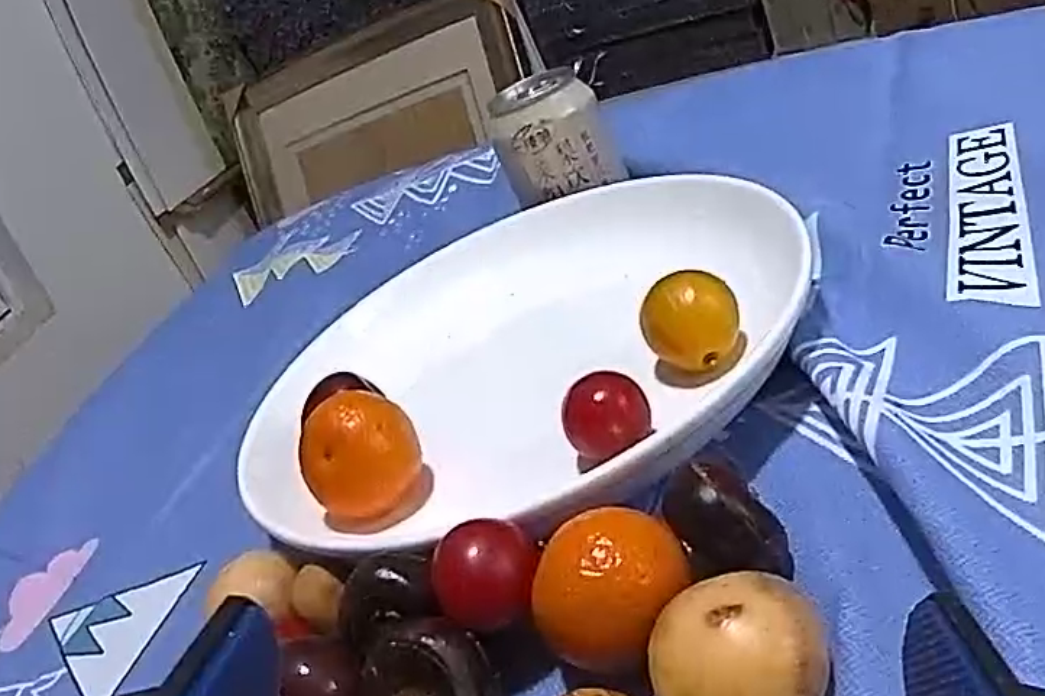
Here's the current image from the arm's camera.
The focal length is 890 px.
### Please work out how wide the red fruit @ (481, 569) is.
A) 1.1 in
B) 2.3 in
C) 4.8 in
A

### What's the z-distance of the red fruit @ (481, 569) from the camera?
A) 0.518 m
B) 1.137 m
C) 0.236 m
C

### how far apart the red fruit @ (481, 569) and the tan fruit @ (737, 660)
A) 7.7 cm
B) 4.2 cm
A

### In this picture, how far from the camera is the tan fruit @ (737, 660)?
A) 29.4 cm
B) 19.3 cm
B

